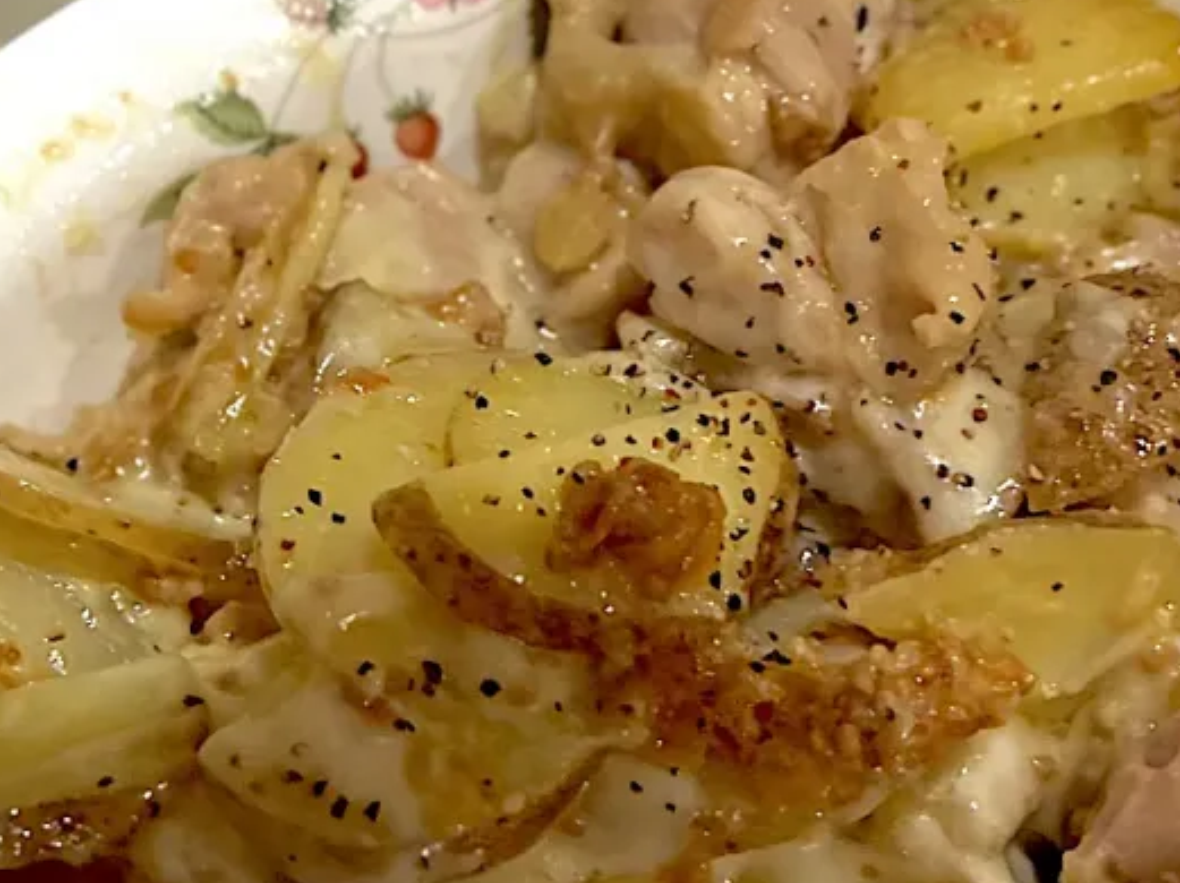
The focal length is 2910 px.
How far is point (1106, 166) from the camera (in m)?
0.39
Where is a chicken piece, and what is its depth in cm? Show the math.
Pixel: (850, 322)
Edge pixels: (730, 168), (997, 512)
Size in the image = √((997 - 730)² + (512 - 168)²) = 435 px
Physical size ≈ 5.5 cm
Depth = focal length · physical size / size in the image = 2910 · 5.5 / 435 = 36.8 cm
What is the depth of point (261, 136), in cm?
40.7
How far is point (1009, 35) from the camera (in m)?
0.39
